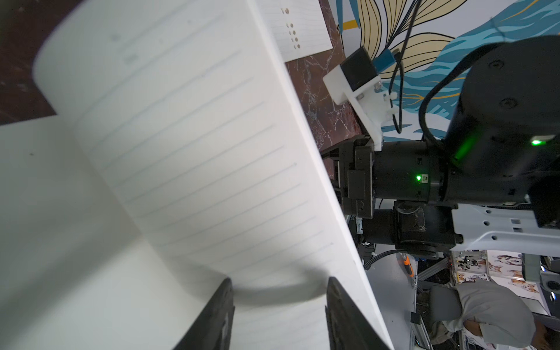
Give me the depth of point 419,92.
~49.7 cm

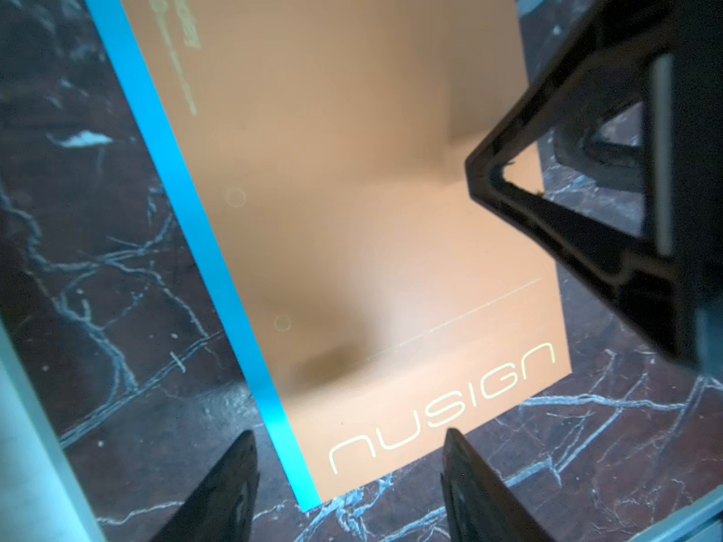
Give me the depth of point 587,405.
~17.8 cm

